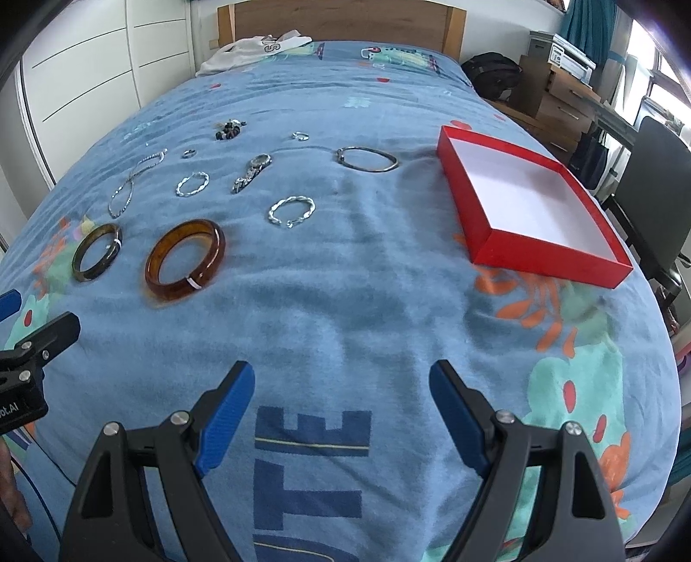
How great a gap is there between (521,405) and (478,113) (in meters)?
0.684

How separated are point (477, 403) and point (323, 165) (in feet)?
0.827

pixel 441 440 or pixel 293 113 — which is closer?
pixel 441 440

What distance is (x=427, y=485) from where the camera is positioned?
0.106m

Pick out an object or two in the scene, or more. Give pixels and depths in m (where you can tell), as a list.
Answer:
- dark olive bangle (96,252)
- dark bag (492,71)
- black chair (657,195)
- empty red box (531,202): 0.251 m
- amber bangle (185,259)

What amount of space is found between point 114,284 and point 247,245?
0.136 meters

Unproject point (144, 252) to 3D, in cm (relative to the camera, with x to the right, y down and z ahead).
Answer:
(-18.2, -3.6, 19.4)

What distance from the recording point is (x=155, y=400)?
123 mm

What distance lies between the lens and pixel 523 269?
18.1 cm

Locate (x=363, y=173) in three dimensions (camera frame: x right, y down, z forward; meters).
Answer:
(0.022, -0.117, 0.246)

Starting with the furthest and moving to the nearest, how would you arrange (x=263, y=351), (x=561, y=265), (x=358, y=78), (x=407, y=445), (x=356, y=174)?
1. (x=358, y=78)
2. (x=356, y=174)
3. (x=561, y=265)
4. (x=263, y=351)
5. (x=407, y=445)

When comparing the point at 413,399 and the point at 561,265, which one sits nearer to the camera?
the point at 413,399

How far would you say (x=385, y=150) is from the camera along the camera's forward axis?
28.8 centimetres

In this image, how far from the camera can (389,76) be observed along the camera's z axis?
2.127 feet

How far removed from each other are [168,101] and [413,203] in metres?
0.888

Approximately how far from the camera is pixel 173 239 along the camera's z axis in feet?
0.649

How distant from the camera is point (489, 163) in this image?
0.292m

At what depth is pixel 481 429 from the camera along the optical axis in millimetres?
64
